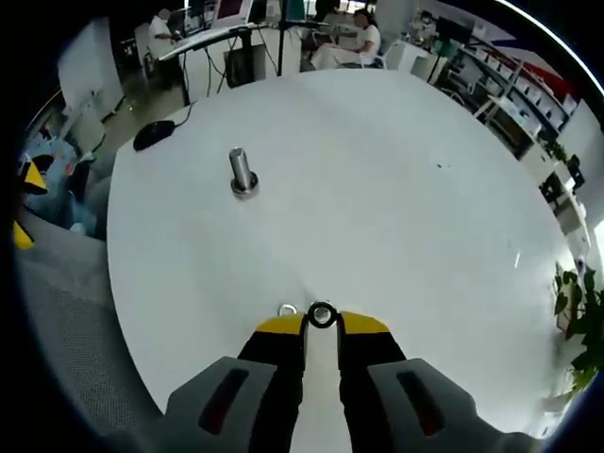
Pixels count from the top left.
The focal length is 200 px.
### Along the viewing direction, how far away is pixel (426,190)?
Roughly 0.286 metres

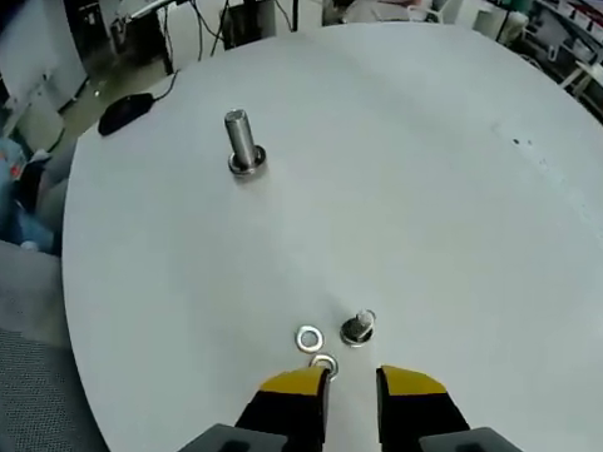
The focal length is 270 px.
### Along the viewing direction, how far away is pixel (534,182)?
Roughly 0.229 metres

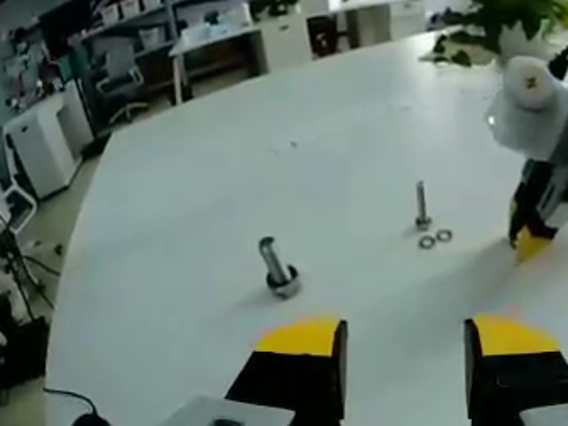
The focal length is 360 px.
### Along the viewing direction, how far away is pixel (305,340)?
Roughly 0.099 metres

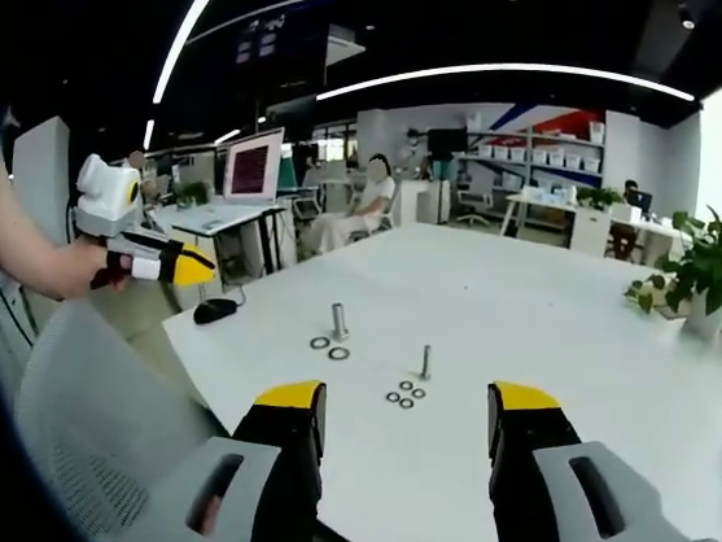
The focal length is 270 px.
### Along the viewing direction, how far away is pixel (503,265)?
Roughly 0.751 metres

